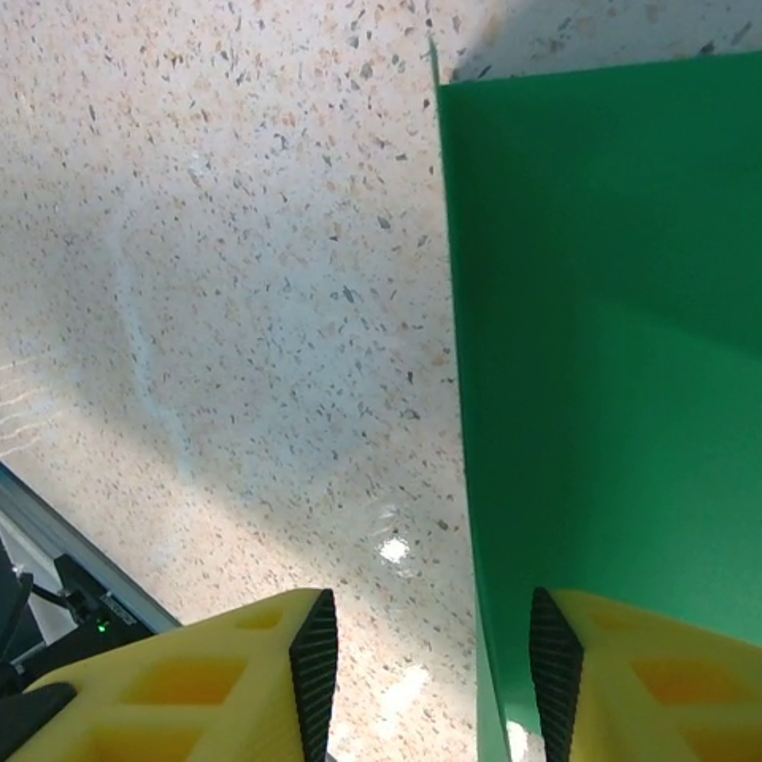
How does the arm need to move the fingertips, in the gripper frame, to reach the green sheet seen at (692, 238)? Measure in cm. 4.7 centimeters right / 4.7 centimeters up / 4.5 centimeters forward
